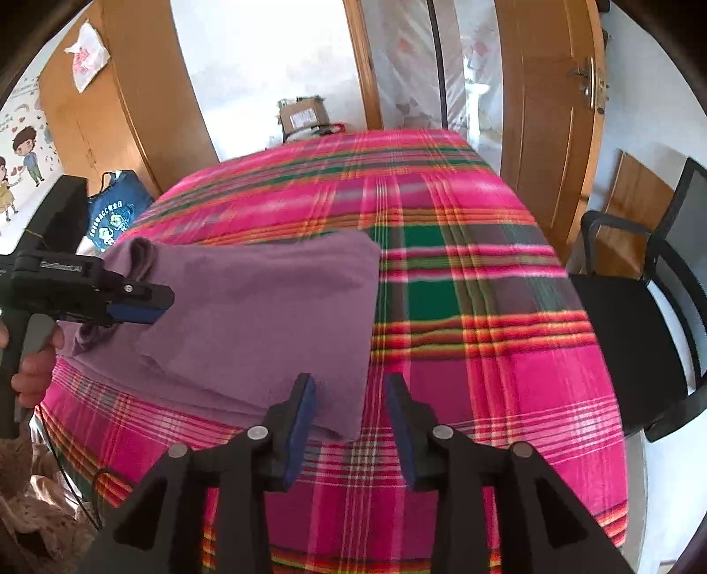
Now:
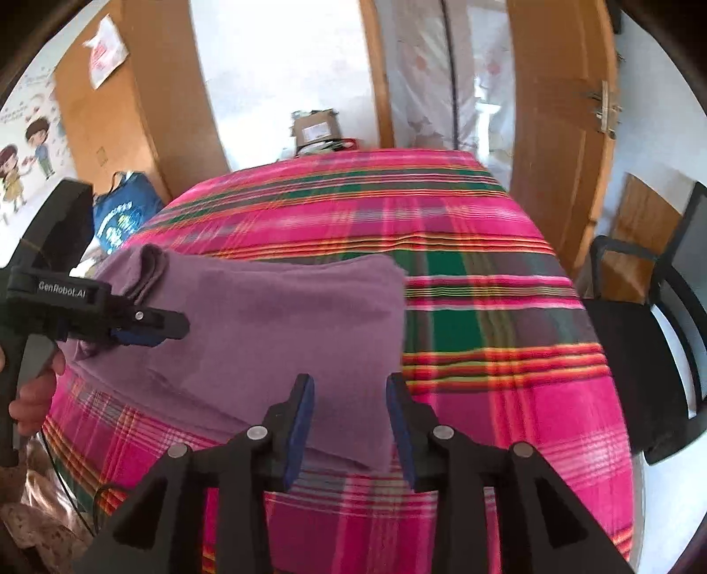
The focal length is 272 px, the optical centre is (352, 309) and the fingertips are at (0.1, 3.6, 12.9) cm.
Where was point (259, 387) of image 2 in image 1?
[245, 364]
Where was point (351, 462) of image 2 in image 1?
[326, 431]
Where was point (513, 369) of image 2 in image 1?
[492, 337]
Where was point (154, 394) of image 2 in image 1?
[147, 377]
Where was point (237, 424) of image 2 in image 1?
[226, 401]
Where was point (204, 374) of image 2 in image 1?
[193, 355]
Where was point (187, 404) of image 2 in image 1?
[177, 385]
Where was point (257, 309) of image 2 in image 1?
[240, 289]
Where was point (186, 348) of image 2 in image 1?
[175, 330]
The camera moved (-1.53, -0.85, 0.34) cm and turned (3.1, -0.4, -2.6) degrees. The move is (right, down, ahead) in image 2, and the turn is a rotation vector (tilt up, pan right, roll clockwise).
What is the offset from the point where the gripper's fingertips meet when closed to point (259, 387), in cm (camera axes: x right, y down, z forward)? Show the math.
In image 1: (245, 364)
Lens distortion: too large to triangulate
Estimated depth: about 13.6 cm
Right of the camera: about -5.0 cm
Down from the camera: about 4.2 cm
From the fingertips = (right, down, depth) - fingertips = (-5.0, 4.2, 13.6) - (0.1, 3.6, 12.9) = (-5.1, 0.6, 0.7) cm
Would closing now pinch that exact spot? no
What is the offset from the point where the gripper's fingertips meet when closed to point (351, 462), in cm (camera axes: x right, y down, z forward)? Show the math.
In image 1: (326, 431)
Lens distortion: too large to triangulate
Estimated depth: about 12.2 cm
Right of the camera: about 0.0 cm
Down from the camera: about 7.7 cm
From the fingertips = (right, down, depth) - fingertips = (0.0, 7.7, 12.2) - (0.1, 3.6, 12.9) = (-0.1, 4.1, -0.7) cm
Would closing now pinch that exact spot? no
